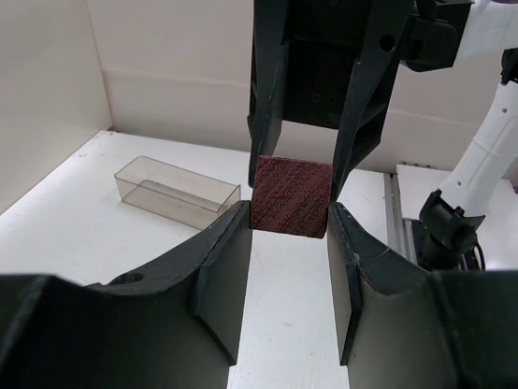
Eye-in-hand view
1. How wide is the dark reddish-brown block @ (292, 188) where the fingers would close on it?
Around 1 inch across.
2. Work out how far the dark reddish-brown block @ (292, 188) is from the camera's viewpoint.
It's about 6 inches away.
